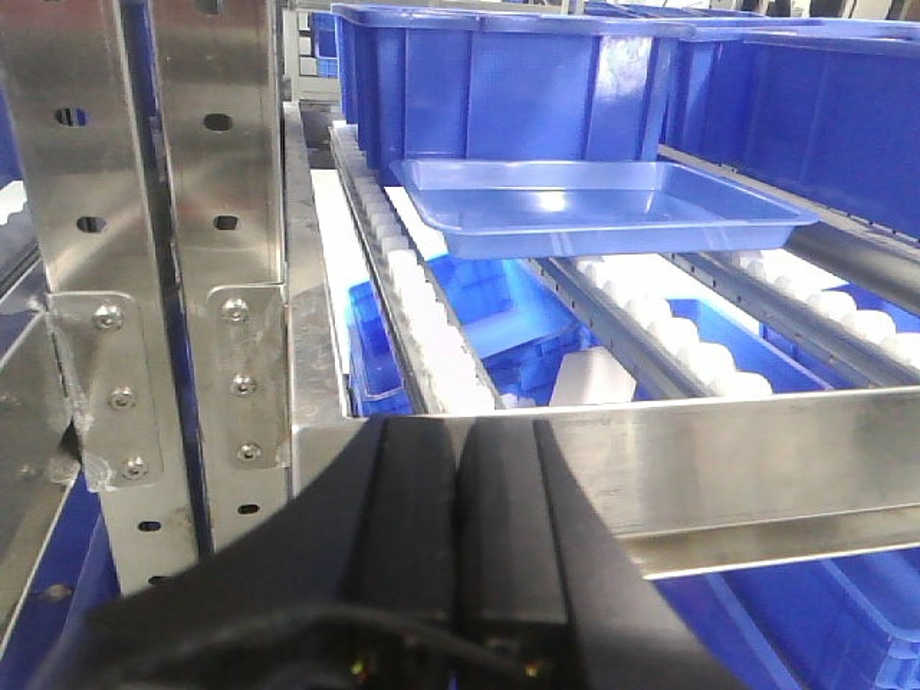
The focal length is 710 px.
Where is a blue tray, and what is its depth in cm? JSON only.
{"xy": [597, 209], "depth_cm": 65.6}
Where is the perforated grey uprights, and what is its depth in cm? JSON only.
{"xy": [122, 266], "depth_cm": 32.3}
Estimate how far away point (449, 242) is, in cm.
48.8
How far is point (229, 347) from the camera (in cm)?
36.2
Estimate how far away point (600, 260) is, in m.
0.552
